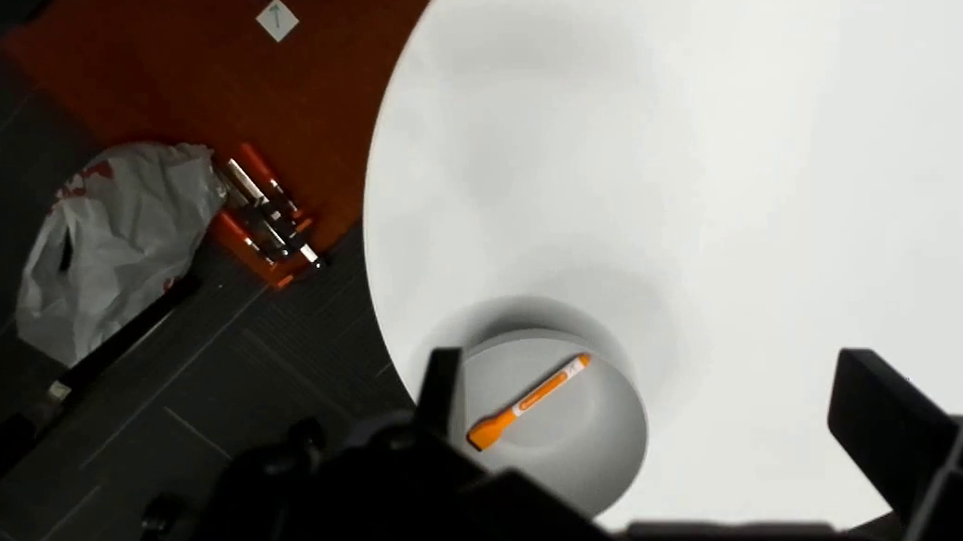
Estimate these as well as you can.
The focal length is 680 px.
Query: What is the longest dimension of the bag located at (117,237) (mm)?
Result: 399mm
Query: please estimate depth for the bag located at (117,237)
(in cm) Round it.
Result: 100cm
